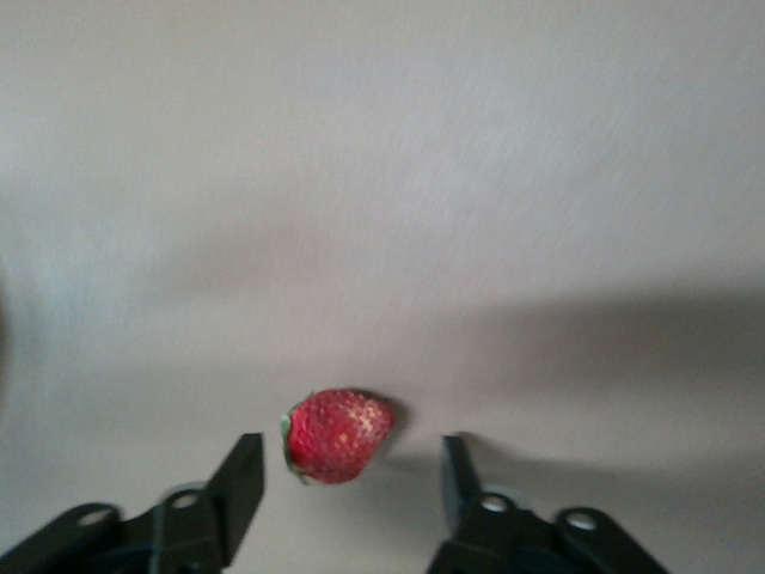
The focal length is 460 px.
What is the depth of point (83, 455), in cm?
24.5
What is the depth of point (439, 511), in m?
0.165
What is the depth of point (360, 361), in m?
0.171
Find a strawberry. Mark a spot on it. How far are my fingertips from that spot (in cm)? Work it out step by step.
Where the fingertips would meet: pixel (355, 457), depth ≈ 16.4 cm
Strawberry: pixel (336, 429), depth ≈ 15.5 cm
Forward = object depth - fingertip depth = 15.5 - 16.4 = -0.9 cm
Right of the fingertips ≈ -0.6 cm
Down from the fingertips ≈ -1.3 cm
Total distance = √(forward² + right² + down²) = √((-0.9)² + (-0.6)² + (-1.3)²) = 1.7 cm
